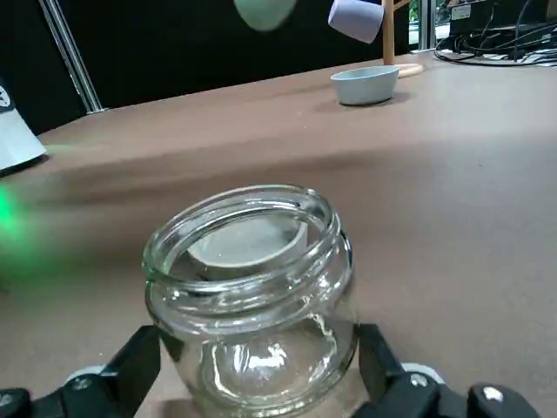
What's the camera's distance to the point at <69, 63>? Use cm. Reply in plain English.
The depth is 114.0cm.
Camera distance of the point at <542, 182>? Use cm. Reply in plain English.
Depth: 25.4cm.
Estimate the camera's range to the point at <45, 314>. Use cm. Reply in plain English.
The point at <45, 314> sits about 21.6cm away.
Find the distance between the point at <68, 361> and the camera. Use cm. Reply in plain English.
It's about 17.7cm away.
Give me the depth of the point at <242, 364>. Use cm. Reply in plain English.
Somewhere near 11.8cm.
Is it the point at <94, 294> or the point at <210, 158> that's closer to the camera? Reply in plain English.
Closer: the point at <94, 294>
